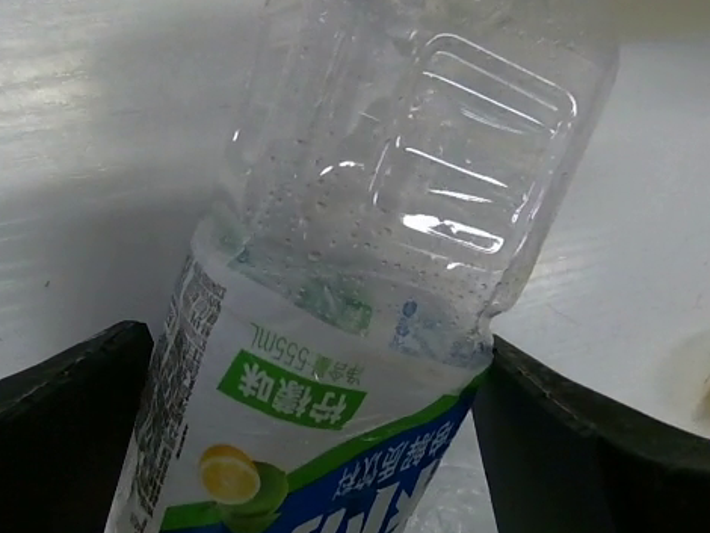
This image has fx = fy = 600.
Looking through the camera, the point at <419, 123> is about 16.1 centimeters away.
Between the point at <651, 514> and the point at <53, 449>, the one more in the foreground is the point at <651, 514>.
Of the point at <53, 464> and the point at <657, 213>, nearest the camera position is the point at <53, 464>.
